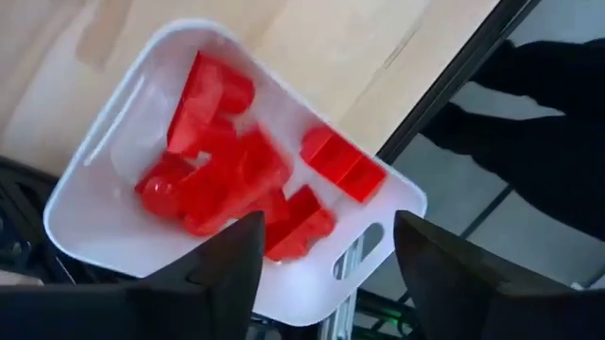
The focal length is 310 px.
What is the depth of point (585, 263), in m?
2.17
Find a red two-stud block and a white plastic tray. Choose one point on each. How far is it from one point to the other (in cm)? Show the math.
Red two-stud block: pixel (341, 163), depth ≈ 21.8 cm
White plastic tray: pixel (101, 229), depth ≈ 16.5 cm
Offset across the image ≈ 14.2 cm
Depth offset = 21.8 - 16.5 = 5.3 cm
Distance = sqrt(offset across the image^2 + depth offset^2) = sqrt(14.2^2 + 5.3^2) = 15.2 cm
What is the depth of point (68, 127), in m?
0.20
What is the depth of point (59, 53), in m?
0.18
